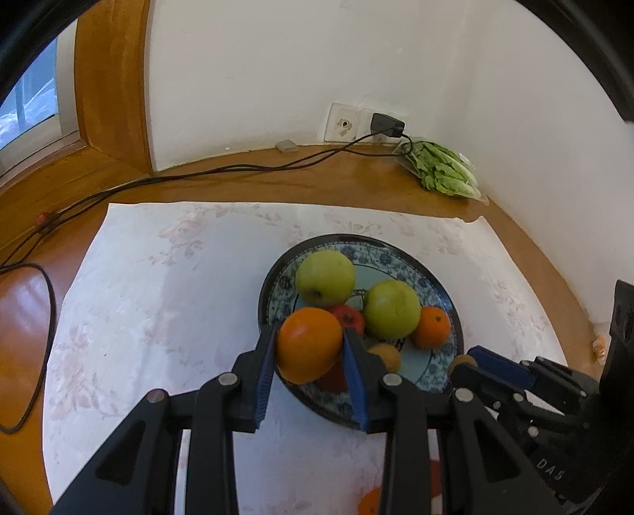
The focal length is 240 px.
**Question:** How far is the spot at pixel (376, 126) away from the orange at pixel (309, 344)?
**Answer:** They're about 0.526 m apart.

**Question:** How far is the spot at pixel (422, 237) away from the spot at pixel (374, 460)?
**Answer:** They're about 0.268 m apart.

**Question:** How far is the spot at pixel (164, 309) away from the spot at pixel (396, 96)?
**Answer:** They're about 0.623 m apart.

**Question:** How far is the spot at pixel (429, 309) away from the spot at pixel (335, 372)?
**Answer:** They're about 0.096 m apart.

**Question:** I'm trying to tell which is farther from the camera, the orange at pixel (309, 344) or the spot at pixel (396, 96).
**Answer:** Probably the spot at pixel (396, 96).

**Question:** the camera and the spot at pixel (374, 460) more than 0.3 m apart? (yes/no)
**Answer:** no

